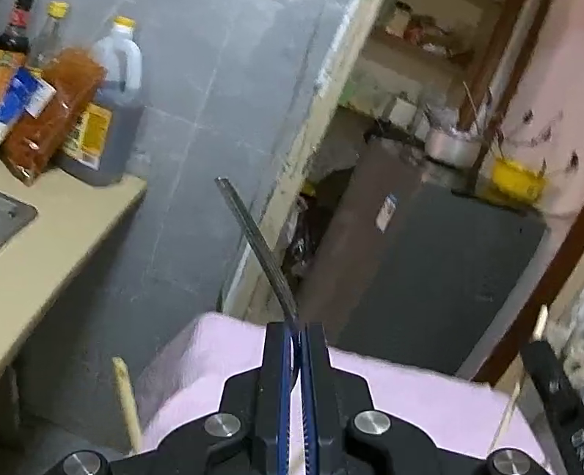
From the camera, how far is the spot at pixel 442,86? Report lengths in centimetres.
The spot at pixel 442,86 sits about 197.8 cm away.

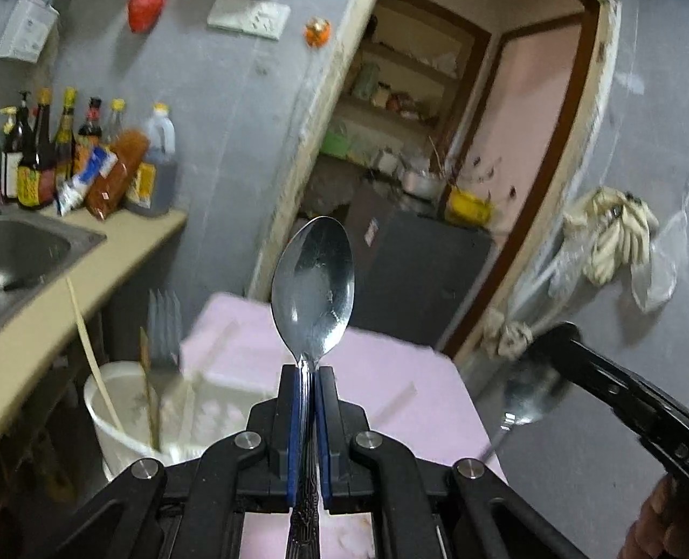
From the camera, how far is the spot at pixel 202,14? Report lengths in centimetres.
The spot at pixel 202,14 sits about 51.6 cm away.

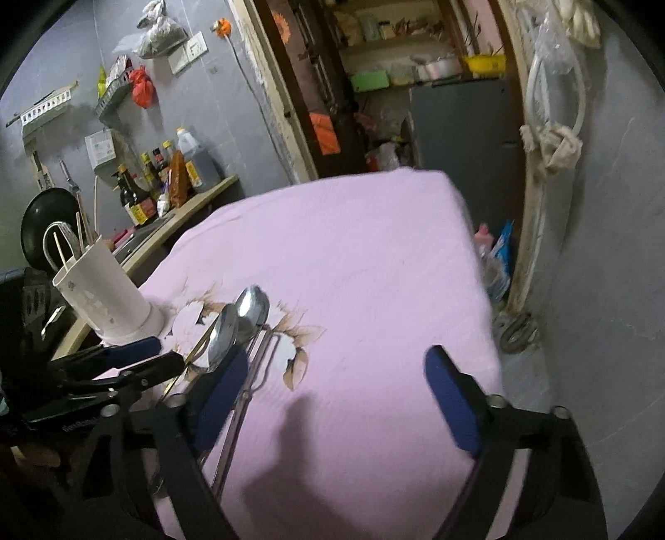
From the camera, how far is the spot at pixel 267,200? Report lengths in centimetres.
The spot at pixel 267,200 sits about 40.1 cm away.

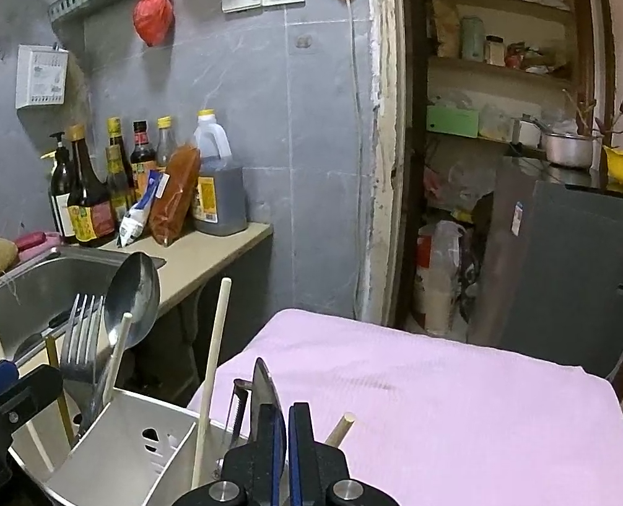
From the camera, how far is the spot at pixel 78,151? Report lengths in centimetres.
The spot at pixel 78,151 sits about 66.2 cm away.

